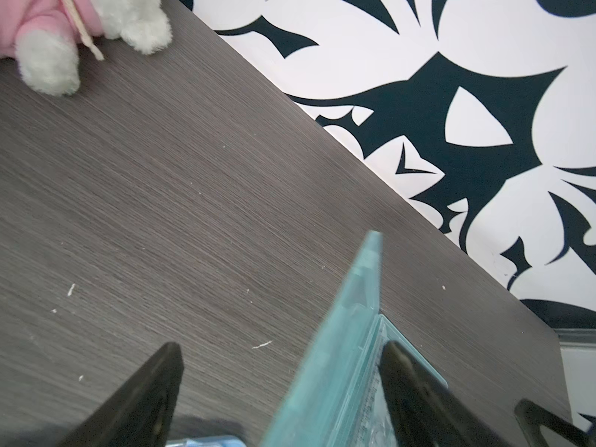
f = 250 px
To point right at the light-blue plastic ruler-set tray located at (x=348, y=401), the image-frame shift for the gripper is down.
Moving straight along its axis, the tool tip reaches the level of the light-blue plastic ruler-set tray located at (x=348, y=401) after 11 cm.
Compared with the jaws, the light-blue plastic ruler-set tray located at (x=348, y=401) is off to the right.
